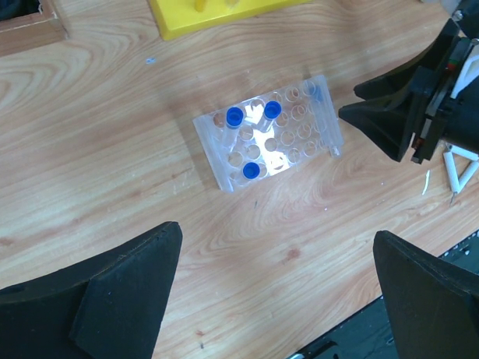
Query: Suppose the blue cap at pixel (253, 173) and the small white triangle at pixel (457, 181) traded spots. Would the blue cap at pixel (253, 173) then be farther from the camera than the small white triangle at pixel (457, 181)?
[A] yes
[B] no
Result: A
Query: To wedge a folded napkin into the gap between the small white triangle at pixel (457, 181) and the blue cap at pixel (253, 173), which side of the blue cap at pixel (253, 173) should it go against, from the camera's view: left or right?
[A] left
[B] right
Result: B
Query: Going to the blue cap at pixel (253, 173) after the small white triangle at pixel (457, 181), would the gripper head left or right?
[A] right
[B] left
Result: B
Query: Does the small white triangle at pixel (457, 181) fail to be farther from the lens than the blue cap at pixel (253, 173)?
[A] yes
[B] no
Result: B
